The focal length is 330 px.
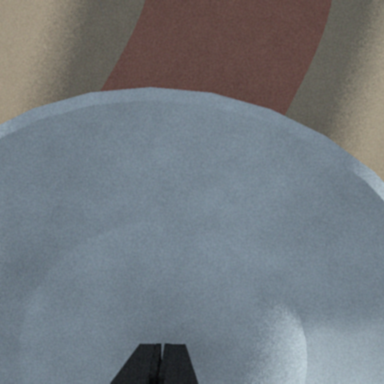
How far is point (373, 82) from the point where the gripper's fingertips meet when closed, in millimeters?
109

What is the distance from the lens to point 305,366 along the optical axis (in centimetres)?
10.7

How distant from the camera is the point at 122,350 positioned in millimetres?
108

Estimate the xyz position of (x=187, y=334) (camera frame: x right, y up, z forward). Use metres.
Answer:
(-0.001, -0.047, 0.107)

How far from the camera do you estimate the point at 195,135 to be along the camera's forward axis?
0.278 feet

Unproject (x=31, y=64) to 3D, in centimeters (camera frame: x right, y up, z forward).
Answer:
(-5.1, 4.0, 10.3)

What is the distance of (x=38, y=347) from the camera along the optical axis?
0.358 ft

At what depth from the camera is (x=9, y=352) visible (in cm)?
10.8

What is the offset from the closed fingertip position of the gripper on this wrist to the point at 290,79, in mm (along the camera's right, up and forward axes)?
(40, 89, 1)

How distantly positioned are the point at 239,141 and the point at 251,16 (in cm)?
4.4

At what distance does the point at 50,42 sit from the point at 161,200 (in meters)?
0.061

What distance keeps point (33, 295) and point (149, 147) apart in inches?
2.54

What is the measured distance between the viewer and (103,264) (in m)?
0.105

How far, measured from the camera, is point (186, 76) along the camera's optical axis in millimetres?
102

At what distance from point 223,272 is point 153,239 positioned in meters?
0.025

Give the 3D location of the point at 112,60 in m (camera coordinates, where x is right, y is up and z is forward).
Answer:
(-0.025, 0.041, 0.102)

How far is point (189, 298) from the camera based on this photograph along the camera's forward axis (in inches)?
4.16

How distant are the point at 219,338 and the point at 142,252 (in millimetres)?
38

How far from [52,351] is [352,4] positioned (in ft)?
0.480

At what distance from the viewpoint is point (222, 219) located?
0.100 meters

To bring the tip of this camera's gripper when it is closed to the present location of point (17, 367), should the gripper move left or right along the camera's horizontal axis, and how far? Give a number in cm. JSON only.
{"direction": "left", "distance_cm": 5.0}
